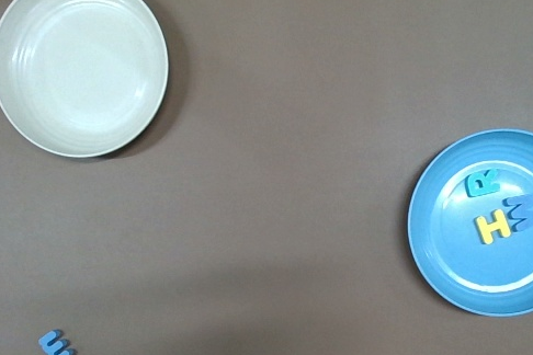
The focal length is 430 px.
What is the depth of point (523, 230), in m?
0.462
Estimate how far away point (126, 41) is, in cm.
47.6
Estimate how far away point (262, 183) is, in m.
0.481
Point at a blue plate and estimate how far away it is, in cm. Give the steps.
Location: (503, 216)
Opposite edges: (502, 129), (502, 316)
Apparent size = 316 − 129 = 187 px
True size ≈ 19.9 cm
Distance = focal length × true size / apparent size = 430 × 19.9 / 187 = 45.8 cm
